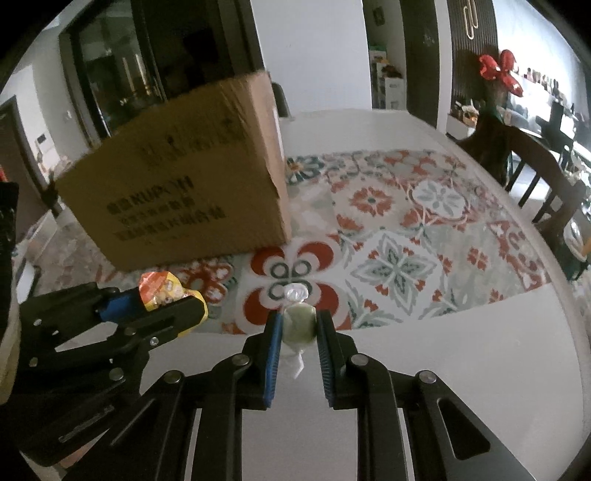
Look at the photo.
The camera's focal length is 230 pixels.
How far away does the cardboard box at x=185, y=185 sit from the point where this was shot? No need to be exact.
15 cm
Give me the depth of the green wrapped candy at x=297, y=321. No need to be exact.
11 cm
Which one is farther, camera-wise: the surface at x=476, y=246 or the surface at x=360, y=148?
the surface at x=360, y=148
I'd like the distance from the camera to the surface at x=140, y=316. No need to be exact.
9 cm
